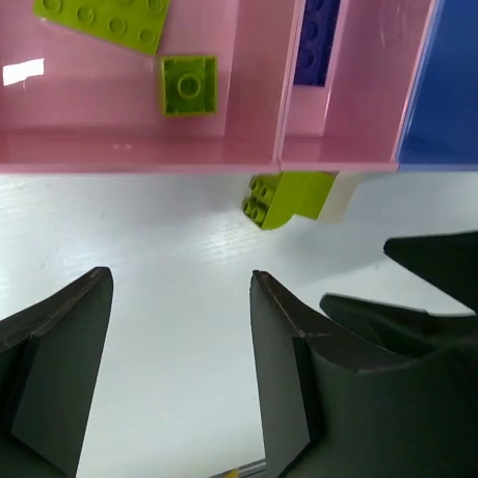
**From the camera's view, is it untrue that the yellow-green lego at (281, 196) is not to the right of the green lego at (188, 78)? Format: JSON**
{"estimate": "yes"}

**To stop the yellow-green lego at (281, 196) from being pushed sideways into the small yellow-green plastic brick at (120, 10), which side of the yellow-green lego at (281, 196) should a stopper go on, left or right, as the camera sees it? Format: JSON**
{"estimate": "left"}

